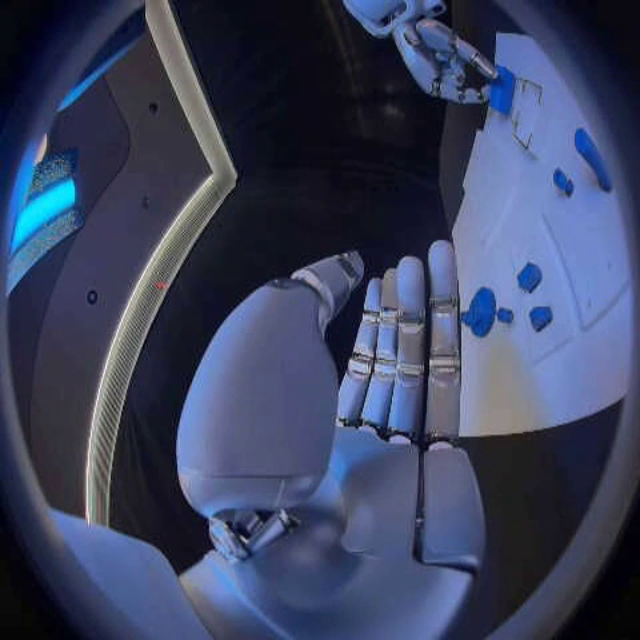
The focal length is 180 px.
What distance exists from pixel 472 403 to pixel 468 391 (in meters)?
0.024

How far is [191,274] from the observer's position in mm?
1079

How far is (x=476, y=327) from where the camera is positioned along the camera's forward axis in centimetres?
21.0

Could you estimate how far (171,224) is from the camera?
1.073 m

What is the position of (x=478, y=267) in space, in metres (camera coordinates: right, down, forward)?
(0.271, -0.072, 0.238)

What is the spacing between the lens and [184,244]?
3.804 ft

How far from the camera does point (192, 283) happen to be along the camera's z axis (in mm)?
1035

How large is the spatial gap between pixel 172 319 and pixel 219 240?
1.782 feet

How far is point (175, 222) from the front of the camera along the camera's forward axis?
1.090m

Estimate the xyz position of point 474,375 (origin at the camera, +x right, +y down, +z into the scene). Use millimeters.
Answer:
(241, 71, 219)

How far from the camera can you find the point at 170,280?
3.576ft

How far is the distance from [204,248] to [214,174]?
2.176 feet

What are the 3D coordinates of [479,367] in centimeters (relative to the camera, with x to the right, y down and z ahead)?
(23.7, 5.8, 20.6)

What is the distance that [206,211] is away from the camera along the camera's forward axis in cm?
126.2

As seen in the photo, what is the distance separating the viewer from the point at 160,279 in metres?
1.031
